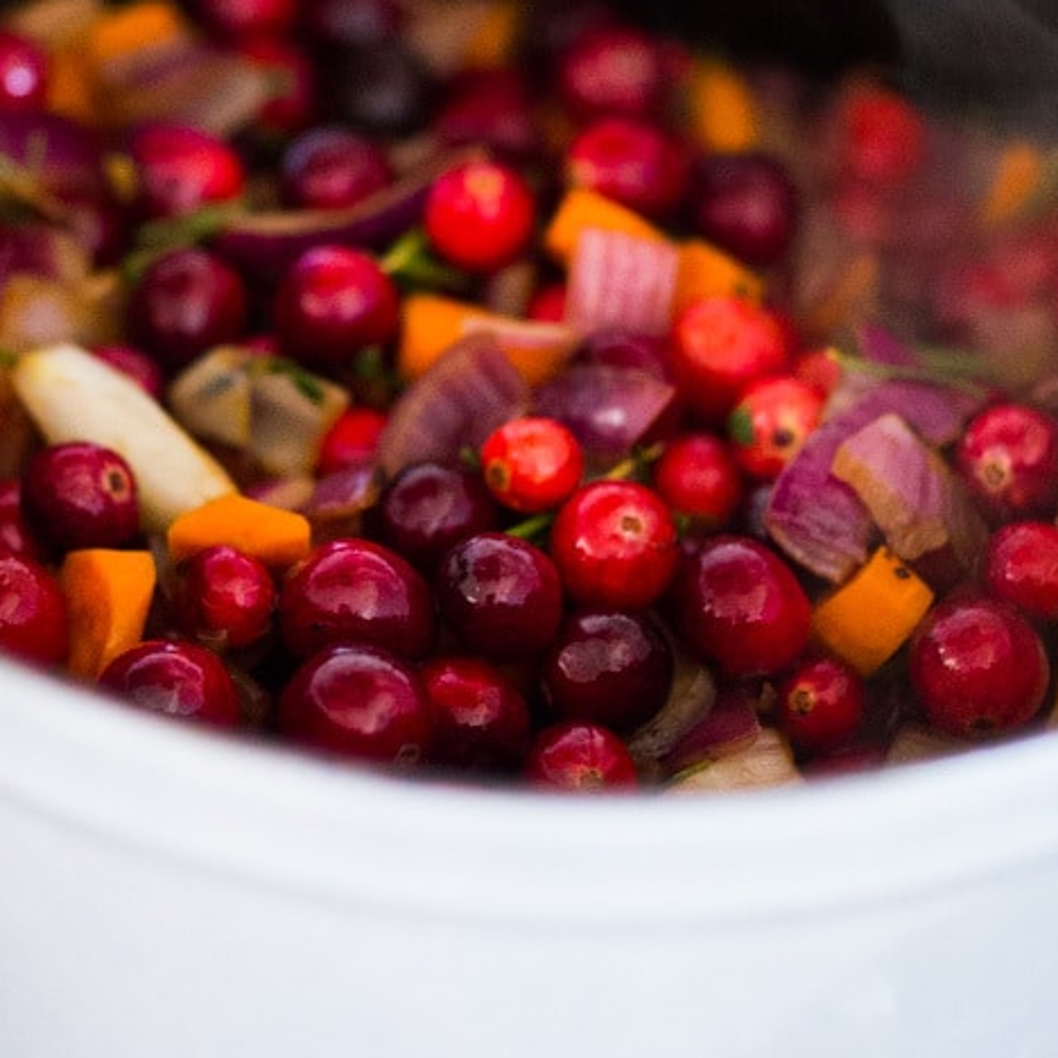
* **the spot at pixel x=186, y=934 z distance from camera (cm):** 33.9
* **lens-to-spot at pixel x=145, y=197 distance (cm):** 50.5
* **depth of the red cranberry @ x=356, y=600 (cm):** 41.3
